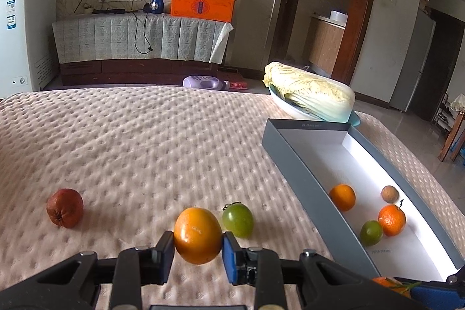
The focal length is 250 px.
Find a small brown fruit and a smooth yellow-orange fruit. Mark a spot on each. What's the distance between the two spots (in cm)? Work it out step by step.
Small brown fruit: at (65, 204), depth ≈ 18.8 cm
Smooth yellow-orange fruit: at (198, 229), depth ≈ 13.7 cm
Gap in the image plane ≈ 11.3 cm
Depth gap = 18.8 - 13.7 = 5.1 cm
Straight-line distance = sqrt(gap in the image plane^2 + depth gap^2) = sqrt(11.3^2 + 5.1^2) = 12.4 cm
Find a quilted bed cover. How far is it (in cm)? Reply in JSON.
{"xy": [144, 154], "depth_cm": 29.2}
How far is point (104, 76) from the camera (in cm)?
152.9
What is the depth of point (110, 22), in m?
1.283
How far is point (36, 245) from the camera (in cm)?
17.8
